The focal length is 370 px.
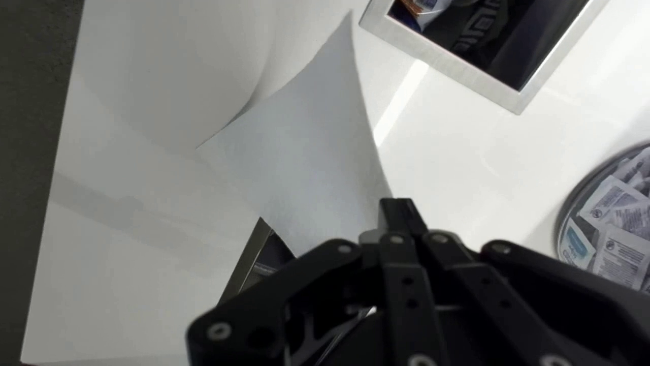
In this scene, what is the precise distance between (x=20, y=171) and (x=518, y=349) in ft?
5.525

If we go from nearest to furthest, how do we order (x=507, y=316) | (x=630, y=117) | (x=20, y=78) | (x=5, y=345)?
1. (x=507, y=316)
2. (x=630, y=117)
3. (x=20, y=78)
4. (x=5, y=345)

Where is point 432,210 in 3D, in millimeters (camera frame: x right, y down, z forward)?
(119, 30, 426)

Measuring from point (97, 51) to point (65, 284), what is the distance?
0.283 meters

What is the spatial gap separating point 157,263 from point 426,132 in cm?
33.4

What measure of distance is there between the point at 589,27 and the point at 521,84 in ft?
0.236

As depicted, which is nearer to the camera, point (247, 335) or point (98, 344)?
point (247, 335)

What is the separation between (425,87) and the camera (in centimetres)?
35.1

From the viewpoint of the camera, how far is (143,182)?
0.377 meters

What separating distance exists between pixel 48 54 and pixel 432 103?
4.161 feet

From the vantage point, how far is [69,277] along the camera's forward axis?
43.0 centimetres

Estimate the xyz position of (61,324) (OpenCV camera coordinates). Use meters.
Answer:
(-0.333, 0.176, 0.467)

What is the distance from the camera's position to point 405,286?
0.095m

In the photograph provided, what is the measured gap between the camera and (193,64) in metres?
0.323

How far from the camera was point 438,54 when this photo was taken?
1.093 feet

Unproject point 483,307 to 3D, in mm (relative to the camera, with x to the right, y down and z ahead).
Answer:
(36, 29, 87)

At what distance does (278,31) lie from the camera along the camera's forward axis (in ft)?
1.033

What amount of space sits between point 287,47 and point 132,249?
28.2cm

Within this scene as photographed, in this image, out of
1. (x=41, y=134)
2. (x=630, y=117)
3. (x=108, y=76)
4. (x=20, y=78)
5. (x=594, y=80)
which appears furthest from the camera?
(x=41, y=134)

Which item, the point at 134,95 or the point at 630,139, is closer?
the point at 134,95

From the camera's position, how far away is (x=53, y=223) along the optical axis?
0.391m

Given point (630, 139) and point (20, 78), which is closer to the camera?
point (630, 139)

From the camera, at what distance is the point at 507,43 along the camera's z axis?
1.339 feet
